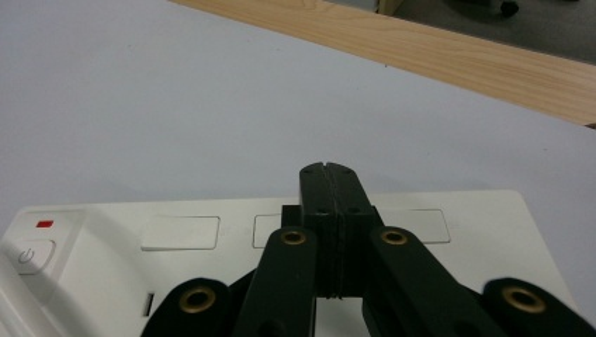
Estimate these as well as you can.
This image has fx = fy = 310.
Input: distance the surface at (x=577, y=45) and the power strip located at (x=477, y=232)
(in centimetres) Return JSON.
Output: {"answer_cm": 154.5}
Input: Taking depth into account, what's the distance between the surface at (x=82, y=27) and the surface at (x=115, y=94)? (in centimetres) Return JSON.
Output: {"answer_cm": 11.1}
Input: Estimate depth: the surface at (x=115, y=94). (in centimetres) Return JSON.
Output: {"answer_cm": 21.1}
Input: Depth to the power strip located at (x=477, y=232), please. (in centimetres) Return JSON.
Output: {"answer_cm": 11.3}
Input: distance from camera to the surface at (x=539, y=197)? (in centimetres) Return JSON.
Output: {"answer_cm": 14.7}
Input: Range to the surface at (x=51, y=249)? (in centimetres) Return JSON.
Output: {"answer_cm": 11.8}
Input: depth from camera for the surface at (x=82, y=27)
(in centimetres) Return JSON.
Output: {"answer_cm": 26.6}
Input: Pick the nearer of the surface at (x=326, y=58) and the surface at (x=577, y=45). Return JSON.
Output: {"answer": "surface at (x=326, y=58)"}
